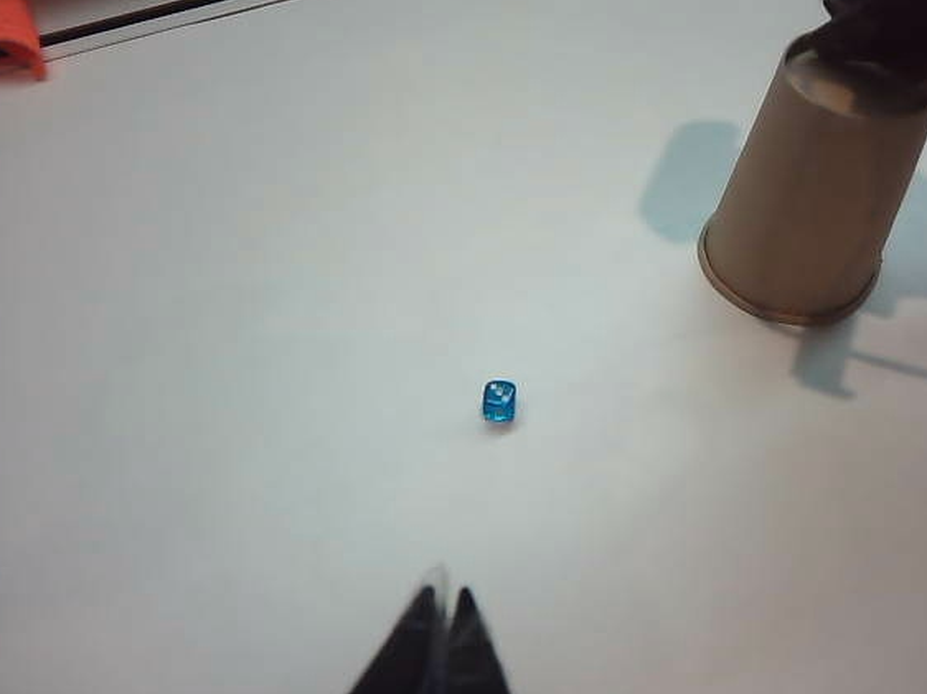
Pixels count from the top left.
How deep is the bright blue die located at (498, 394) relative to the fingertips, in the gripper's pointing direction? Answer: 15.9 cm
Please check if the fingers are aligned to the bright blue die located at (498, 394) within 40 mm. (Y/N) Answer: N
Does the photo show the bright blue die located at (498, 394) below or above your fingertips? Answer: above
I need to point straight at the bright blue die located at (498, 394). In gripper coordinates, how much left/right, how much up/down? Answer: right 0.2 cm and down 7.6 cm
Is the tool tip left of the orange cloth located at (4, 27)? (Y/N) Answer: N
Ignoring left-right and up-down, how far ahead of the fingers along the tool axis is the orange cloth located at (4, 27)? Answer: 35.9 cm
